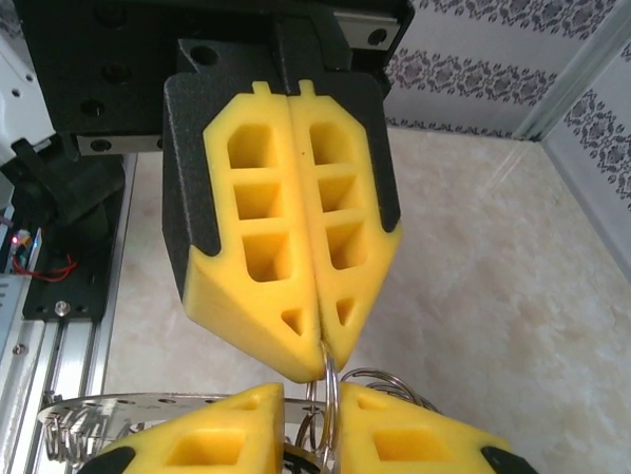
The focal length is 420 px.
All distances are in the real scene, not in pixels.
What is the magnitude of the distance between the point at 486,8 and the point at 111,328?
685mm

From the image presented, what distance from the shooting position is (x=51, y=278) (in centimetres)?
41.0

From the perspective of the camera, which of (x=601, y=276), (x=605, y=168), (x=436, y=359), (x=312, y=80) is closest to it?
(x=312, y=80)

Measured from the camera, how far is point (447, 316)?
50.8 centimetres

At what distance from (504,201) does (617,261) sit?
19.4 cm

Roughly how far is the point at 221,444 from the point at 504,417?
464mm

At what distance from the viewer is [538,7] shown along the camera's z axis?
65.5cm

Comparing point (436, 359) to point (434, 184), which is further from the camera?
point (434, 184)

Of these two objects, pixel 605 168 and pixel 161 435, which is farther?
pixel 605 168

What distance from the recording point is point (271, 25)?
103 mm

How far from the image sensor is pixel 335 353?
0.09 meters

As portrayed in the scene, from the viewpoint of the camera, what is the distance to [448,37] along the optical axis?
0.67 meters

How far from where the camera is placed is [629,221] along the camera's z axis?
2.192ft

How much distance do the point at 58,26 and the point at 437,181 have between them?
2.046ft

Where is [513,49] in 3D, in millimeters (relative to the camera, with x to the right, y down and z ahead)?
(333, -317, 707)

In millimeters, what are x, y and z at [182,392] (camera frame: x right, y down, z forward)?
(-128, 149, 391)

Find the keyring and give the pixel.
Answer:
(330,403)

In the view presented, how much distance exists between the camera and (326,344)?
90 mm
